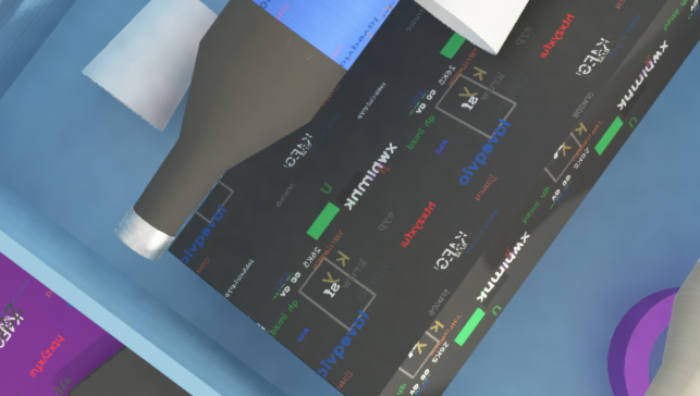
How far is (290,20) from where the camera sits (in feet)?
2.16

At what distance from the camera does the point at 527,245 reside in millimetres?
731

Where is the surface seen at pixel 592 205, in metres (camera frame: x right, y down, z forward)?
(0.169, 0.005, 0.873)

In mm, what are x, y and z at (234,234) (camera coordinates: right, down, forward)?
(-74, 23, 797)

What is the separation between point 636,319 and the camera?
2.727ft

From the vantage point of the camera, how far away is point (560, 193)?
0.73 metres

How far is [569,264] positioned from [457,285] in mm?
191

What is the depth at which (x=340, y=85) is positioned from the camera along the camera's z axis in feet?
2.65

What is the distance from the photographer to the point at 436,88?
768 mm

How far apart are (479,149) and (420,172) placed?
0.04 metres

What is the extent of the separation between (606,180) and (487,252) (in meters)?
0.20

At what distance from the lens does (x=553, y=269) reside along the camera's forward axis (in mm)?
869

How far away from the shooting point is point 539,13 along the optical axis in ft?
2.47

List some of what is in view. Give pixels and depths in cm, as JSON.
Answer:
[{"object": "bottle", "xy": [278, 57], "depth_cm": 66.0}, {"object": "box", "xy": [445, 172], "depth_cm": 73.9}, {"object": "cup", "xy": [154, 56], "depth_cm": 80.8}]

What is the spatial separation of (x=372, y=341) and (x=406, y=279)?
41 millimetres

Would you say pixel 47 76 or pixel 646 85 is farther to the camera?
pixel 47 76
